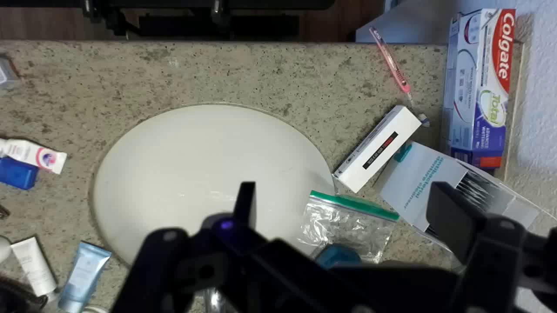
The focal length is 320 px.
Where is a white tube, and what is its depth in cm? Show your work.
Position in the image: (35, 266)
Opposite edges: (22, 240), (49, 297)
Span in the image = sqrt((49 - 22)^2 + (297 - 240)^2) = 63 px
Real span ≈ 10.7 cm
Distance from the camera = focal length * real span / span in the image = 320 * 10.7 / 63 = 54.3 cm
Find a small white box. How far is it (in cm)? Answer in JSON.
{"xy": [377, 150], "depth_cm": 51.9}
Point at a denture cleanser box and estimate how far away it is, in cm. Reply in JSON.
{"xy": [420, 178], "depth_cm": 46.1}
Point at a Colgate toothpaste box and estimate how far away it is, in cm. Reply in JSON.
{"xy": [471, 87], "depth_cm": 47.6}
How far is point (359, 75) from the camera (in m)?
0.53
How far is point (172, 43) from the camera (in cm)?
49.5
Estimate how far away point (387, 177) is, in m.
0.54
